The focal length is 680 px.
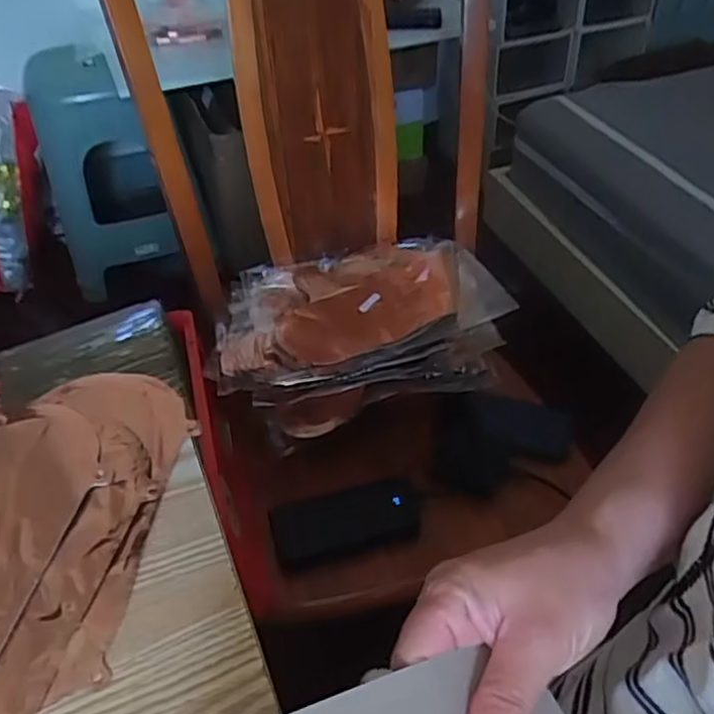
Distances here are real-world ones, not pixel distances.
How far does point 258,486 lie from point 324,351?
18.3 cm

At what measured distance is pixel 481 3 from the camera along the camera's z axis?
0.895 metres

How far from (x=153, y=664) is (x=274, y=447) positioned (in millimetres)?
497

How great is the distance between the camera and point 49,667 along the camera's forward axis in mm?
309

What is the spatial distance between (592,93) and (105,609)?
69.69 inches

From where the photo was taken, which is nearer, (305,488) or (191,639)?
(191,639)

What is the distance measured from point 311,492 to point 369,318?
230mm

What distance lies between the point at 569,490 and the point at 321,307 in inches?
14.84

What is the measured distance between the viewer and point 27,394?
76.9cm

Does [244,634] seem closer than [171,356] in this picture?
Yes

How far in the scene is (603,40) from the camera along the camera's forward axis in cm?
243.2

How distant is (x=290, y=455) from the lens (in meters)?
0.781

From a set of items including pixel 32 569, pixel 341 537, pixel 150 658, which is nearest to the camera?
pixel 150 658

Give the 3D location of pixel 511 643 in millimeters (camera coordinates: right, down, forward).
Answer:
(62, 116, 264)

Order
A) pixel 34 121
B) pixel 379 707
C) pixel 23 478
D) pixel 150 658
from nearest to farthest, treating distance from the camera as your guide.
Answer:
1. pixel 379 707
2. pixel 150 658
3. pixel 23 478
4. pixel 34 121

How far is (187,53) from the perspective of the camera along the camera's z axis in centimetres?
180.2

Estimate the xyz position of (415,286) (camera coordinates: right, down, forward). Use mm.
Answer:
(76, -89, 887)

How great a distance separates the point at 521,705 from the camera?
0.254 m

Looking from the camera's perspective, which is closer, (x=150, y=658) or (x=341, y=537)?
(x=150, y=658)

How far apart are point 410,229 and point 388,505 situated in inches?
74.84

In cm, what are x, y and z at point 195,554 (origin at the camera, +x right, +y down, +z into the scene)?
(-8.5, 10.4, 35.0)

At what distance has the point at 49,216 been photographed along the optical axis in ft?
6.927

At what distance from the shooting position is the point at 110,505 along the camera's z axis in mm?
375
